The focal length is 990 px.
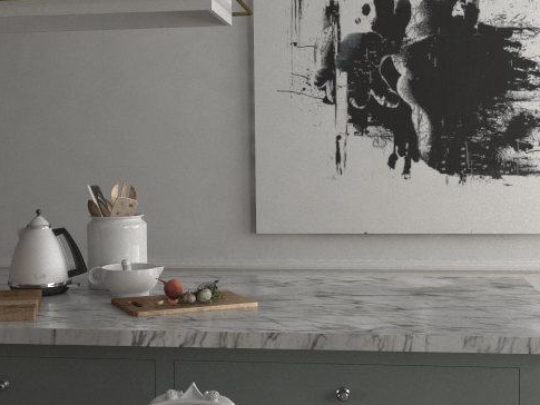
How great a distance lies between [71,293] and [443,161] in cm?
184

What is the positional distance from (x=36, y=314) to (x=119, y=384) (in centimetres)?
27

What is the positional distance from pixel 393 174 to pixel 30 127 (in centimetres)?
156

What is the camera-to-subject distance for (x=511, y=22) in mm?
3963

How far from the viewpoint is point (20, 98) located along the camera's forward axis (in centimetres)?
421

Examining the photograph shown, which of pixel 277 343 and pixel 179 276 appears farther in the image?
pixel 179 276

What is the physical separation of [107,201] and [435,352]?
3.69 ft

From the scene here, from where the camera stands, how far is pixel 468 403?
226cm

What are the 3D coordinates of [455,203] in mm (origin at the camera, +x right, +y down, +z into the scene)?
(744, 1, 4034)

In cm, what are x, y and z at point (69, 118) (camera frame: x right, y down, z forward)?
(-86, -36, 419)

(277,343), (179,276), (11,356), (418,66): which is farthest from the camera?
(418,66)

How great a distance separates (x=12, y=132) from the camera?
13.9ft

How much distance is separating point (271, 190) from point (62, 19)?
55.2 inches

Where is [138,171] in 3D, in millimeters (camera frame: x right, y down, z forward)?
(-561, -130, 4184)

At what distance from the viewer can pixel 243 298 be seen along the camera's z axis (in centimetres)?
257

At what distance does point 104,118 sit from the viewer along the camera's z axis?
4.18 m

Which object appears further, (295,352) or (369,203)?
(369,203)

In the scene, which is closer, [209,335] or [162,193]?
[209,335]

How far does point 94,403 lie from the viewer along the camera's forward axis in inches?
92.2

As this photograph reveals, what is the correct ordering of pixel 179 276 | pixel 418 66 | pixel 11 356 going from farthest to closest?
pixel 418 66, pixel 179 276, pixel 11 356

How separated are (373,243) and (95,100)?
132cm

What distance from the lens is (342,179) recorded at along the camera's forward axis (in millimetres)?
4066

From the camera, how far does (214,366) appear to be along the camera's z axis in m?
2.31
